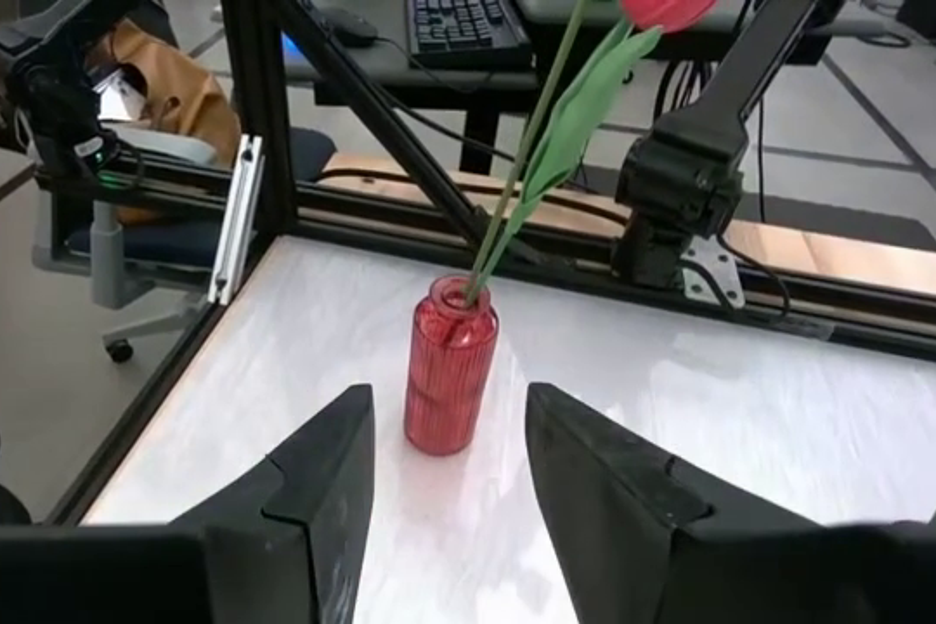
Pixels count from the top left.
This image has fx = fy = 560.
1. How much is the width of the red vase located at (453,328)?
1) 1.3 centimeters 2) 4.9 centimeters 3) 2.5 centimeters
2)
